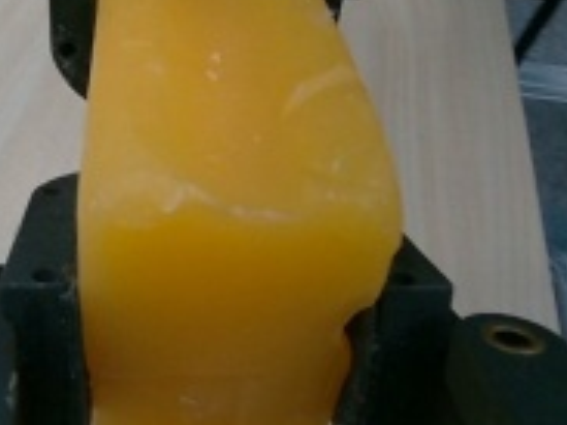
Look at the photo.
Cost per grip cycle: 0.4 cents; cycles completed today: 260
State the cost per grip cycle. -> The cost per grip cycle is 0.4 cents.
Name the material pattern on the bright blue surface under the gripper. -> The surface is pale wood-grain, not bright blue.
Find the depth of the spot at pixel [311, 181]. A rough figure will do. Don't use digits. -> Three inches.
How far into the scene is the spot at pixel [215, 175], counting from the camera? A rough figure will do. Don't use digits. -> Three inches.
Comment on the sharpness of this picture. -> The picture is somewhat blurry and low in resolution.
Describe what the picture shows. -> A glossy, translucent yellow-orange piece sits between dark gripper parts above a pale wood-grain surface.
